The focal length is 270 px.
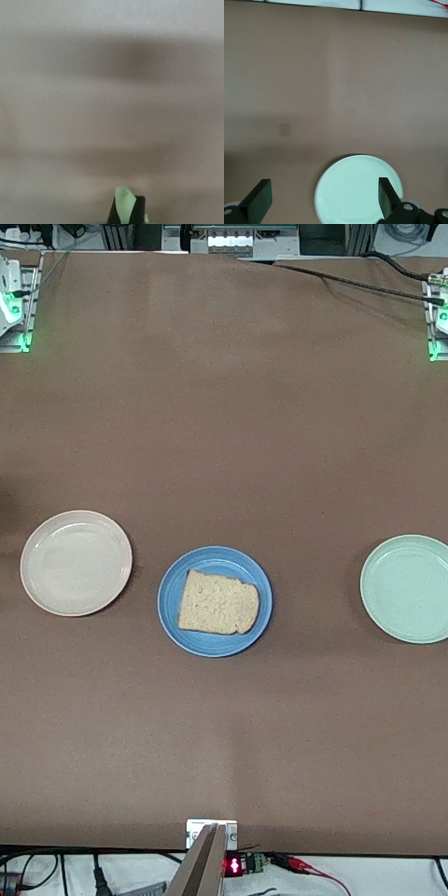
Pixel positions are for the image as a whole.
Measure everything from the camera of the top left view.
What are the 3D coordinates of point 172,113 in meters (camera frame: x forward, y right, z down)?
(0.222, 0.051, 0.001)

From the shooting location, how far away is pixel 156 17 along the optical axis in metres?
0.20

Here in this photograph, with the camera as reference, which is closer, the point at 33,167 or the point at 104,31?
the point at 104,31

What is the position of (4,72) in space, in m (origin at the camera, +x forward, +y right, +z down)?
(0.227, -0.085, -0.031)

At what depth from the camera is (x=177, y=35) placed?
20.1 centimetres

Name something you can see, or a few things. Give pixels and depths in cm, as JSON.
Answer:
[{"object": "leaf", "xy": [124, 199], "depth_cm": 15.1}]

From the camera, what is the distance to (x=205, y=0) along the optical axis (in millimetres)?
191

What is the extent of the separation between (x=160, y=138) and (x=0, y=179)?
15.4 centimetres

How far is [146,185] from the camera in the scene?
0.813ft

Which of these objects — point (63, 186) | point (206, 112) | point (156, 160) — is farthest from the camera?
point (63, 186)

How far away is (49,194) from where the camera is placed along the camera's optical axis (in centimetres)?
26.3

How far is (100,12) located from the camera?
203mm

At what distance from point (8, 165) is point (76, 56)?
12.0 cm

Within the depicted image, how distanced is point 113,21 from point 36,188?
167mm

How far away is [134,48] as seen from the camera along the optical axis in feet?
0.68

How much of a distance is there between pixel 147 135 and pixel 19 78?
11.5 centimetres

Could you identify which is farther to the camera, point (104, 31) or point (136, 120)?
point (136, 120)

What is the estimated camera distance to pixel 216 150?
0.750 feet
